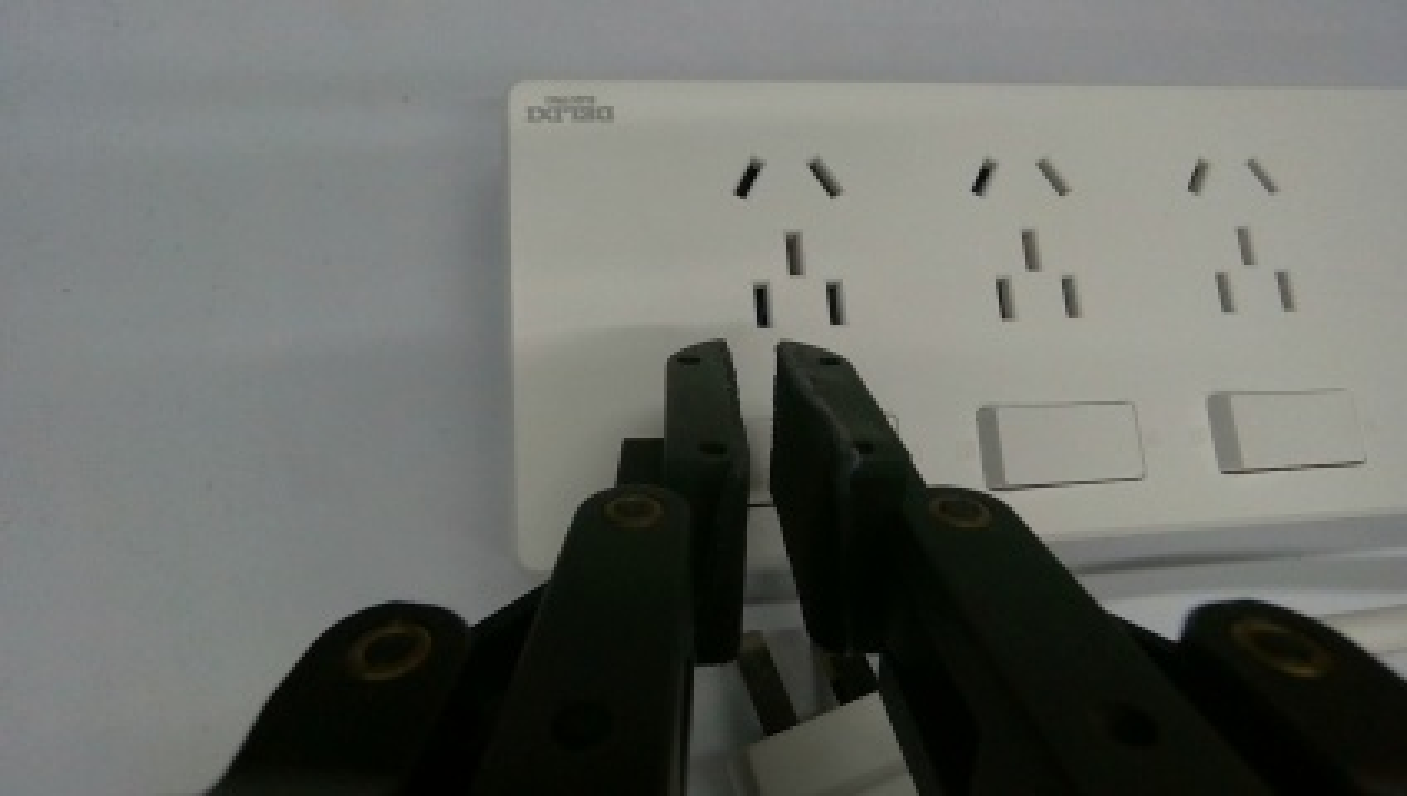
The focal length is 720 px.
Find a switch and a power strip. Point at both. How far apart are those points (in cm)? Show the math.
Switch: at (1053, 442), depth ≈ 12.0 cm
Power strip: at (1093, 263), depth ≈ 12.9 cm
Offset across the image ≈ 3.4 cm
Depth offset = 12.9 - 12.0 = 0.9 cm
Straight-line distance = √(offset across the image² + depth offset²) = √(3.4² + 0.9²) = 3.5 cm
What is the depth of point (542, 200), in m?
0.119
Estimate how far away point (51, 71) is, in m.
0.138
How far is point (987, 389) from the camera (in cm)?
12.2
